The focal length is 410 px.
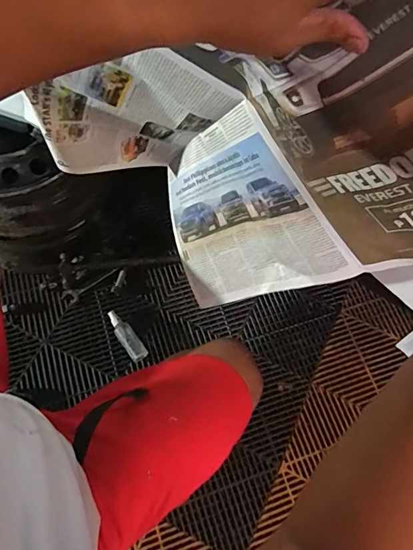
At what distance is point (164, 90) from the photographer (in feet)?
1.68

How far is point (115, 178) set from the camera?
2.839ft

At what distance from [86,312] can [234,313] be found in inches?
14.09

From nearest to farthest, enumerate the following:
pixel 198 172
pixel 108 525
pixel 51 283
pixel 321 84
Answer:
pixel 321 84 → pixel 108 525 → pixel 198 172 → pixel 51 283

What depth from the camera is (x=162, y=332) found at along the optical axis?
0.99 m

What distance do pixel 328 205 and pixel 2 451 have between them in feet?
1.42

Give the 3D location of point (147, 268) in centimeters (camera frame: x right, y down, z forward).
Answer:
(-14.8, -1.8, 103.4)

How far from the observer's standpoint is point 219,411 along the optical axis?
592 millimetres

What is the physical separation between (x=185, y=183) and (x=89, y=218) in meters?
0.39

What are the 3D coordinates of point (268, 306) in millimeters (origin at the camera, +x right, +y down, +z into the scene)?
(155, 79, 1030)

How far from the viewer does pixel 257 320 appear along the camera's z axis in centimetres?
101.2

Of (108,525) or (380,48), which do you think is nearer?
(380,48)

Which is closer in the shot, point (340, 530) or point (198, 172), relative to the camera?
point (340, 530)

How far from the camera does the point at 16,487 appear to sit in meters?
0.36

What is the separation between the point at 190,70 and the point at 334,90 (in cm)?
18.7

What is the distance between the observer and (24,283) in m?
1.01

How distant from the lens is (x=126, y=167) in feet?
2.38

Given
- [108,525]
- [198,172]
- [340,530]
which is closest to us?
[340,530]

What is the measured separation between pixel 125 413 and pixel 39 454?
0.550 ft

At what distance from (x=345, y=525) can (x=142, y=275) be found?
814 millimetres

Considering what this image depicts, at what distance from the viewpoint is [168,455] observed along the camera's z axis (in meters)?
0.57

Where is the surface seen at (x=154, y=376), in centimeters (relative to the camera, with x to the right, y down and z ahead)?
(-8.0, 15.6, 63.4)

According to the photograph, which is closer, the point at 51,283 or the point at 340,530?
the point at 340,530
